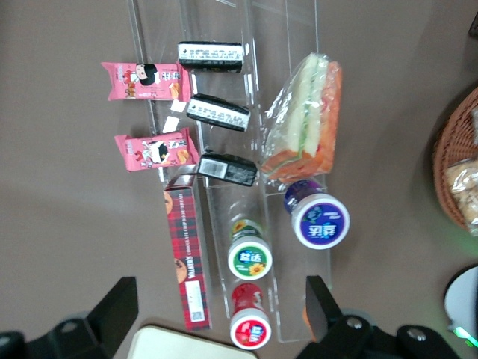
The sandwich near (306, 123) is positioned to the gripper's right.
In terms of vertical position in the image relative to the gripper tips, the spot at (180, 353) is further down.
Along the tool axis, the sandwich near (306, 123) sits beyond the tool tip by 114 mm.
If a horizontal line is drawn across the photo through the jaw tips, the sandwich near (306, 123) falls above it.
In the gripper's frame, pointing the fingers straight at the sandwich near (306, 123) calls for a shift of 66 mm right and 90 mm up.
